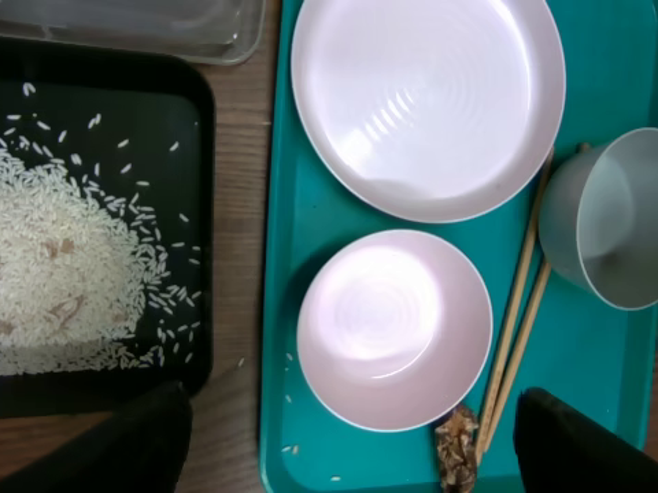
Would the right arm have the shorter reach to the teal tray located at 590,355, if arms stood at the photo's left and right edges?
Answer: yes
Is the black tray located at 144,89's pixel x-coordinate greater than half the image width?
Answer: no
